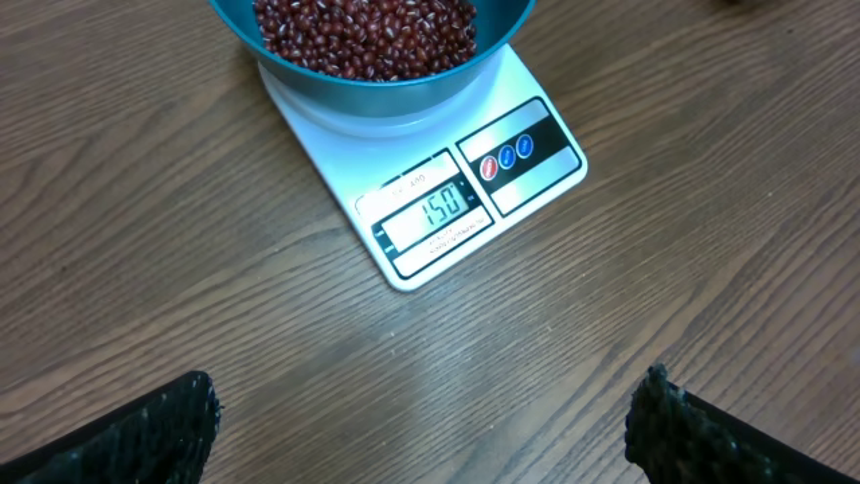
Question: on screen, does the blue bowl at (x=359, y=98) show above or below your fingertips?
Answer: Above.

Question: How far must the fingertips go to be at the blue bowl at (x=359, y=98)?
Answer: Roughly 0.153 m.

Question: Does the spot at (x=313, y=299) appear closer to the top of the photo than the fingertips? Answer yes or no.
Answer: Yes.

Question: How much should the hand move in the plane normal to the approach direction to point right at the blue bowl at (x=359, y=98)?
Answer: 0.034 m left and 0.043 m up.

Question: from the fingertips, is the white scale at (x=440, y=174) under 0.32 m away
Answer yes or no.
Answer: Yes.

